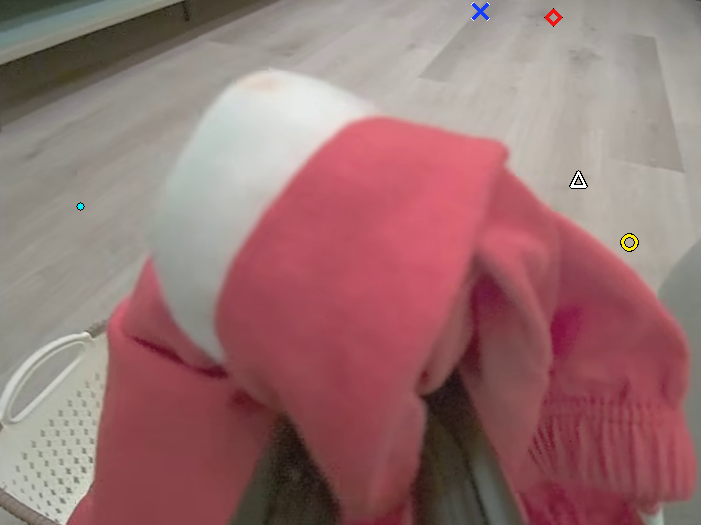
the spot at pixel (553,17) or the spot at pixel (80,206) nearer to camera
spot at pixel (80,206)
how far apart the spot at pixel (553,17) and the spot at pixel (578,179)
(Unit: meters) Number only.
1.46
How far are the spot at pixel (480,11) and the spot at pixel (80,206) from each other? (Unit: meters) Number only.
1.94
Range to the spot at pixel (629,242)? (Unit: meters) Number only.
1.00
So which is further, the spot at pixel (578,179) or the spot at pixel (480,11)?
spot at pixel (480,11)
